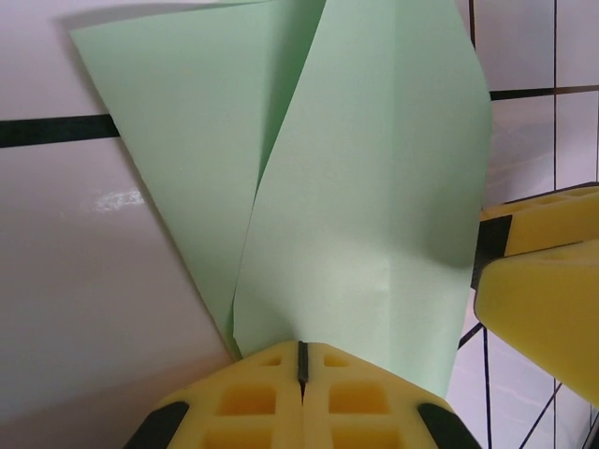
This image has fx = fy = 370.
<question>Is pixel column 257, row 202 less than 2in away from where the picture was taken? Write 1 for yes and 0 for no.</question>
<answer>0</answer>
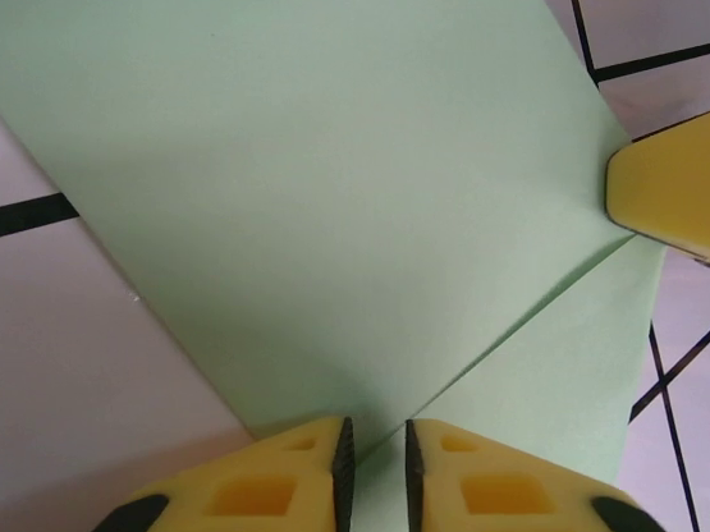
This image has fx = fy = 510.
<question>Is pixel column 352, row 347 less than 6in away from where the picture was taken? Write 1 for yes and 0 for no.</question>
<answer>1</answer>
